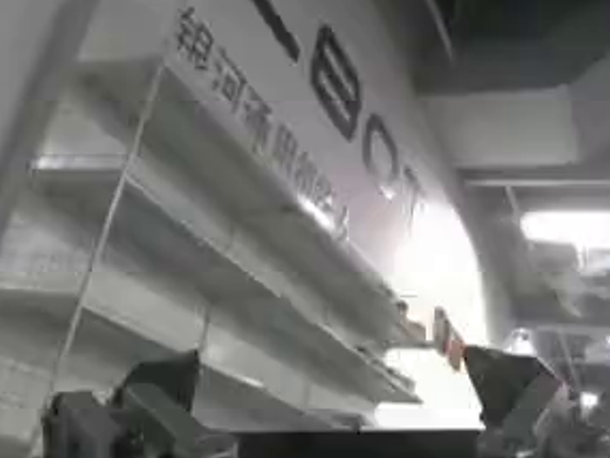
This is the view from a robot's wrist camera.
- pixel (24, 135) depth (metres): 1.95
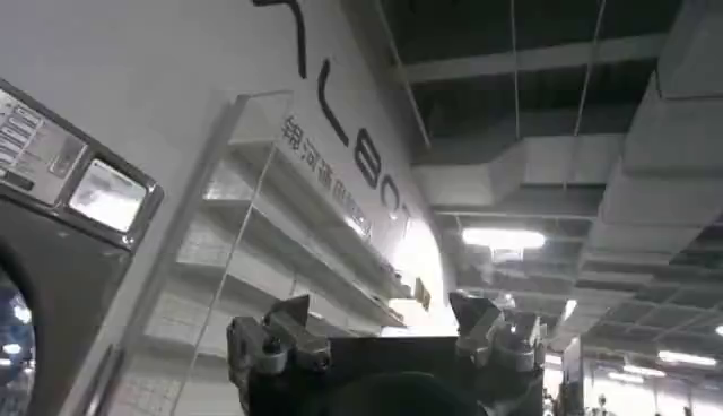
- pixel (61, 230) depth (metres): 0.55
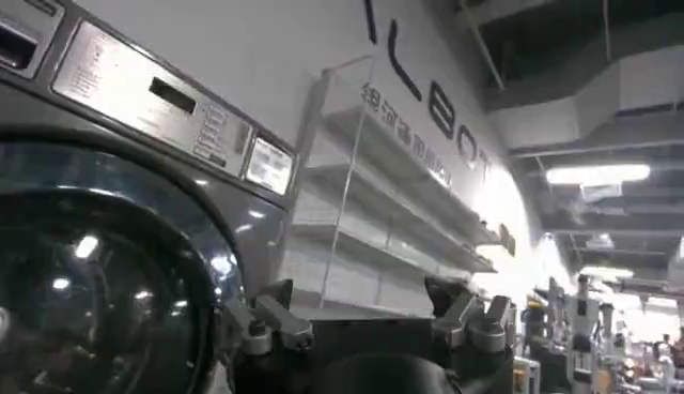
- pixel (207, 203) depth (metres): 0.60
